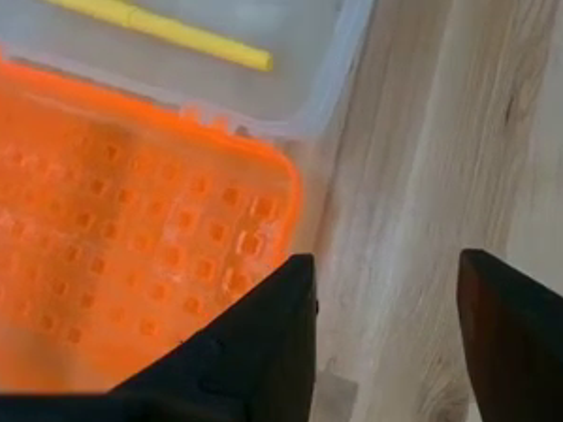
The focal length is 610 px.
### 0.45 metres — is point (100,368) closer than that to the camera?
Yes.

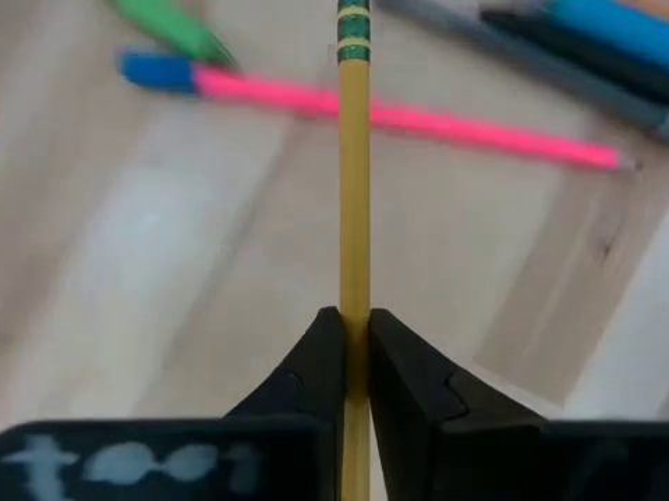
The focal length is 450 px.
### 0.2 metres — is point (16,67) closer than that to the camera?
Yes.

